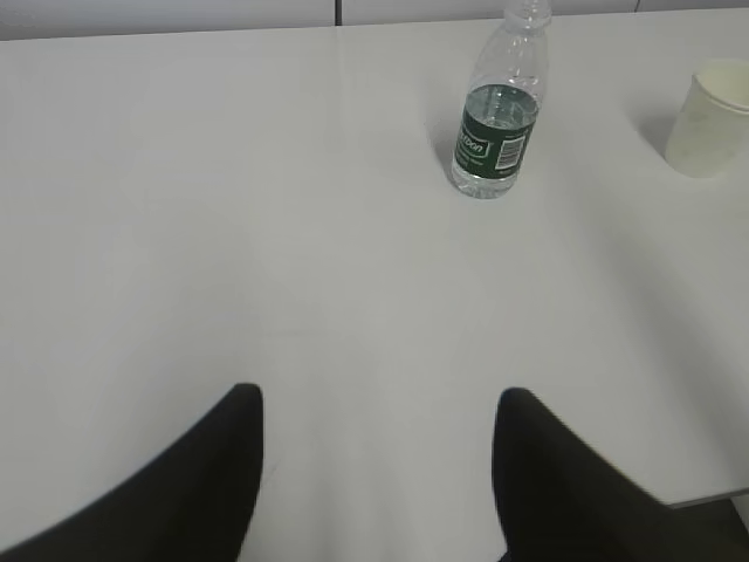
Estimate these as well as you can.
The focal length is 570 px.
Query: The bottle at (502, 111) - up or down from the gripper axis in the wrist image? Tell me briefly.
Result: Go up to aim at the bottle at (502, 111).
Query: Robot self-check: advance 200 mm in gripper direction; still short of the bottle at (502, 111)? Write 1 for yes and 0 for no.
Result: 1
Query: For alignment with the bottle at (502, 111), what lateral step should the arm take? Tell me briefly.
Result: It's 93 mm right.
